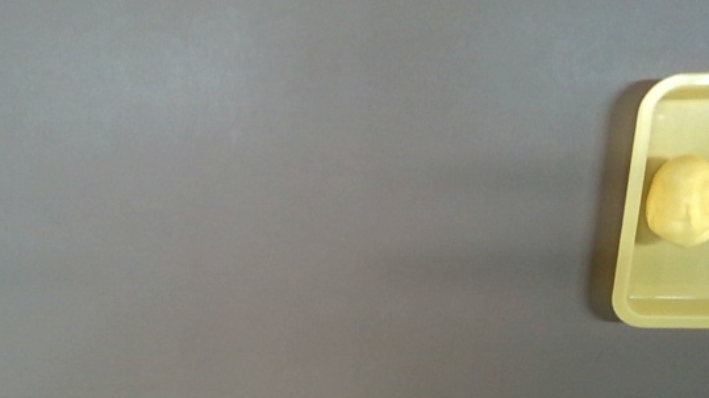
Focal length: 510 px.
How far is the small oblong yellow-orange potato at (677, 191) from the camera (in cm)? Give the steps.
Physical size ≈ 8.8 cm
Edge pixels: (677, 158), (677, 244)
Apparent size = 244 − 158 = 86 px
Distance from the camera = focal length × physical size / apparent size = 510 × 8.8 / 86 = 52.2 cm
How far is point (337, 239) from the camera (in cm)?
59.0
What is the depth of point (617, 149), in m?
0.53
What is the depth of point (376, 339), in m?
0.61
